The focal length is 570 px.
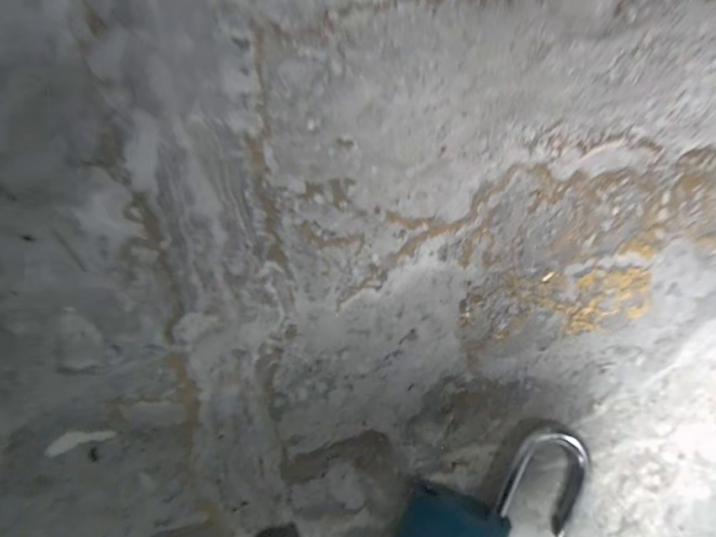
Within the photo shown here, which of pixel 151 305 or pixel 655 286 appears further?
pixel 151 305

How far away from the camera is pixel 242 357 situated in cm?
14.8

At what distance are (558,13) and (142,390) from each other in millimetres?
132

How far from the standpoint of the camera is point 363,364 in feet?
0.471

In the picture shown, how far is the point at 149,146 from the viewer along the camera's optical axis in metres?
0.153

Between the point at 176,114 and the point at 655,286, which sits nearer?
the point at 655,286

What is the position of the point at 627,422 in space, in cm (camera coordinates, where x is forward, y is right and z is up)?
(13.2, 6.7, -3.7)

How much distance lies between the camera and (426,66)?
0.142 meters

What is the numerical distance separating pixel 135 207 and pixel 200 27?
0.142 ft

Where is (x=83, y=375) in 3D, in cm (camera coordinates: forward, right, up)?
(15.4, -5.9, -2.3)

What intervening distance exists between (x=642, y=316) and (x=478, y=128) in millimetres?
62

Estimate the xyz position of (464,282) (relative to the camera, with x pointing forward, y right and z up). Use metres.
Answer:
(0.139, 0.027, -0.003)

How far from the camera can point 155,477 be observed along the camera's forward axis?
15.1cm

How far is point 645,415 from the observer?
131 millimetres

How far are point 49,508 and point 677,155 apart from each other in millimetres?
169

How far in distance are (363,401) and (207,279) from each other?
0.046 metres

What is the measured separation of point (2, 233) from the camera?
15.8 cm

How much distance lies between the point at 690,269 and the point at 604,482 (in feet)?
0.182

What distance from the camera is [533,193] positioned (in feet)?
0.448

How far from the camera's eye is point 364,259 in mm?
144
